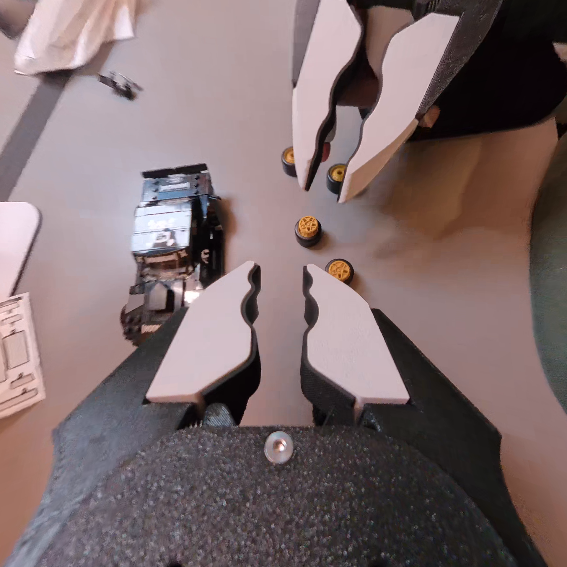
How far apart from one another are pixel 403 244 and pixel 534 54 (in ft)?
0.718

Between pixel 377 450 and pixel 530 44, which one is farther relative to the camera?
pixel 530 44

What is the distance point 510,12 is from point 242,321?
355 millimetres

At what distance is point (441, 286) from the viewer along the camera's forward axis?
0.641 feet

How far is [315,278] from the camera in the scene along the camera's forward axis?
0.112m

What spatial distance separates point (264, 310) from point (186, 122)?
24.2cm

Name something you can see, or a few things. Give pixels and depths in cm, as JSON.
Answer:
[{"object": "white cloth", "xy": [70, 33], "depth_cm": 30.8}]

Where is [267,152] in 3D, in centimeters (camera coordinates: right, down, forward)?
(-1.7, -13.9, 25.2)

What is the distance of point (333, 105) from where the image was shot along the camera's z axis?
140 mm

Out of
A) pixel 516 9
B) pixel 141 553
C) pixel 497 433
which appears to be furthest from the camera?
pixel 516 9

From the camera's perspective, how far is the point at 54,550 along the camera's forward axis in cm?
3.6

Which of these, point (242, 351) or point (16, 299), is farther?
point (16, 299)

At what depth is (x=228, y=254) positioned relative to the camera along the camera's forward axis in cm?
22.5

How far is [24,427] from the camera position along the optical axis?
0.200m

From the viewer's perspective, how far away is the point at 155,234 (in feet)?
0.631

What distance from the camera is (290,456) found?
1.91 inches

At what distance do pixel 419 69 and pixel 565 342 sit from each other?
198 mm

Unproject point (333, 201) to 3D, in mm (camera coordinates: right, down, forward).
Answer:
(48, -78, 228)
